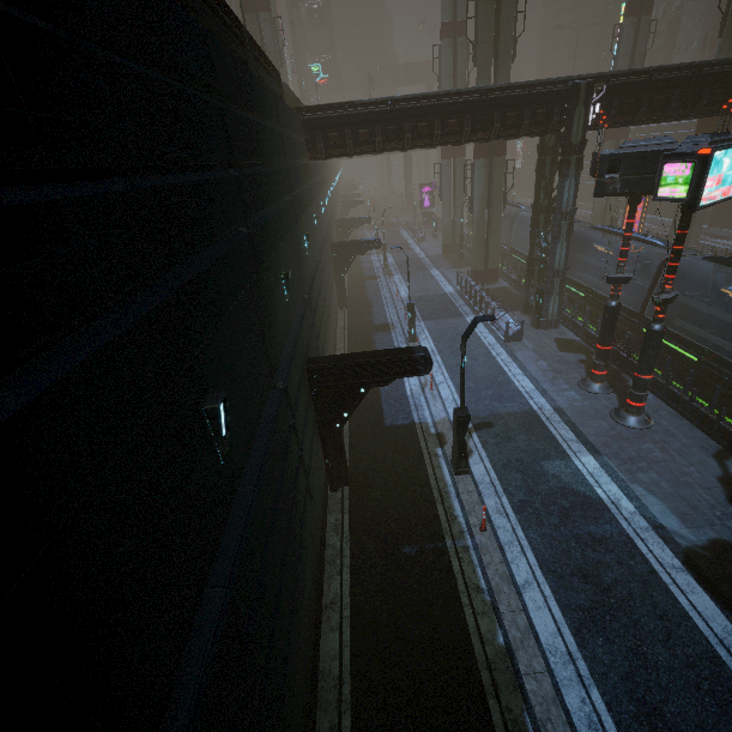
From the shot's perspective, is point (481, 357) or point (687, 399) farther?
point (481, 357)

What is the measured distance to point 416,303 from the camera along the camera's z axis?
93.9 ft

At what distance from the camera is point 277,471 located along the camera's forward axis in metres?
6.76

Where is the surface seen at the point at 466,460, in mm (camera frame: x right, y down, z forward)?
(3396, 3191, 13036)

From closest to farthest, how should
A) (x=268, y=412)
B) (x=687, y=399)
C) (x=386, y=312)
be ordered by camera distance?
(x=268, y=412) → (x=687, y=399) → (x=386, y=312)

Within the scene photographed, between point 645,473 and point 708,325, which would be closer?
point 645,473

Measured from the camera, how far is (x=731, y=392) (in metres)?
14.3

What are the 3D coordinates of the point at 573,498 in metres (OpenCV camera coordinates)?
(6.44, 4.13, 12.01)

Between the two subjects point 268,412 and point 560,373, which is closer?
point 268,412

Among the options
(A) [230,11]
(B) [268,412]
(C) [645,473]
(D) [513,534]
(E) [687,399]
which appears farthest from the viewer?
(E) [687,399]

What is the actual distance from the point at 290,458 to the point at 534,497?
843cm

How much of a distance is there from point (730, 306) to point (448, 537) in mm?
13821

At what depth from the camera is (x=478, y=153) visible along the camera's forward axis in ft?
87.2

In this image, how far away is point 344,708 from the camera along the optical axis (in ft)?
26.4

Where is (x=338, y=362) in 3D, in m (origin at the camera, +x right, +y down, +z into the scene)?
(-0.79, -0.11, 10.87)

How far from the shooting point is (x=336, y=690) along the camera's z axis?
8336 millimetres

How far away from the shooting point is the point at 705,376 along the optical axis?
1528 centimetres

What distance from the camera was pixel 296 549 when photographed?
757 centimetres

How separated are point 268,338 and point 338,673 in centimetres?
754

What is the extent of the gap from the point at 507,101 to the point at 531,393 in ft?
42.1

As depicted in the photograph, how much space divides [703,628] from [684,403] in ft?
28.8

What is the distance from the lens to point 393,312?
27.6 m

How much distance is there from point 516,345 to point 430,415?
798cm
